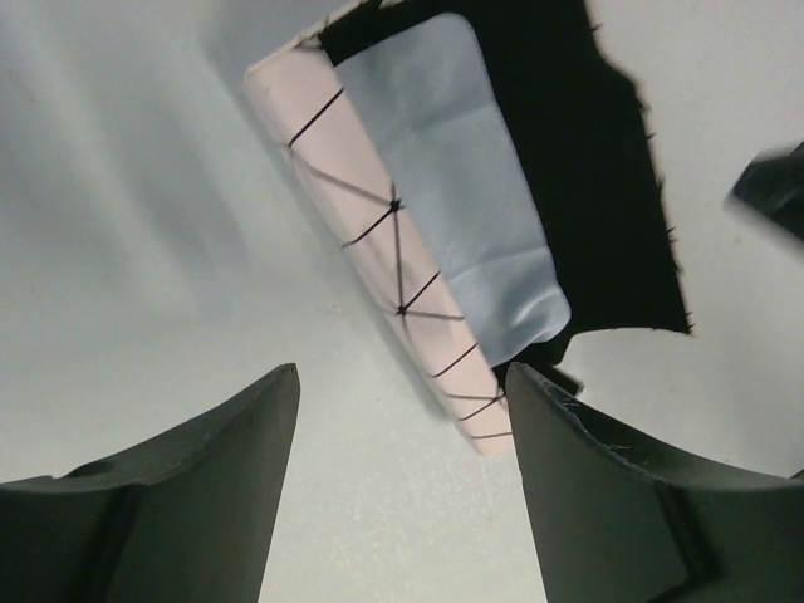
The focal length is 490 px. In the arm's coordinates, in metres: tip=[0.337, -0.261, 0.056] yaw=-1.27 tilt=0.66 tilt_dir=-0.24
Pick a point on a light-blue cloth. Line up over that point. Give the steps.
Light-blue cloth: pixel (420, 93)
Spot straight below the gripper: (359, 317)
Error right in the picture ≈ 0.024 m
Error up in the picture ≈ 0.080 m
Picture right, in the arm's axes = (cos(yaw), sin(yaw)) = (cos(-1.27), sin(-1.27)) = (0.296, -0.955)
Picture up, in the arm's axes = (-sin(yaw), cos(yaw)) = (0.955, 0.296)
Move = error right × picture right + error up × picture up = 0.024 × (0.296, -0.955) + 0.080 × (0.955, 0.296) = (0.084, 0.001) m
Goal = tip + move = (0.337, -0.261) + (0.084, 0.001) = (0.421, -0.260) m
Distance to move = √(0.084² + 0.001²) = 0.084 m
Lined up before the move (within 0.02 m)? 0.084 ≥ 0.02, so no
